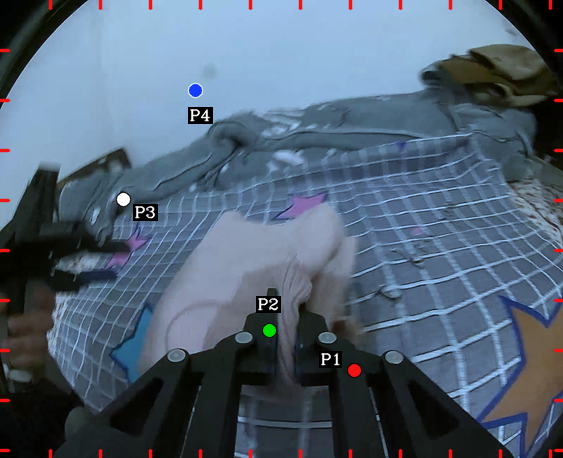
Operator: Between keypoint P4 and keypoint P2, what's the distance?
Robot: Just about 106.7 cm.
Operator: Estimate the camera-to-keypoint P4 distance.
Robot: That's 75.6 cm.
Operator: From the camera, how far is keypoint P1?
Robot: Its depth is about 6.0 cm.
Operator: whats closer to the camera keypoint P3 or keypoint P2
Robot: Keypoint P2 is closer to the camera.
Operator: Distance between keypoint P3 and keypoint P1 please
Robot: Around 76.6 cm, point to point.
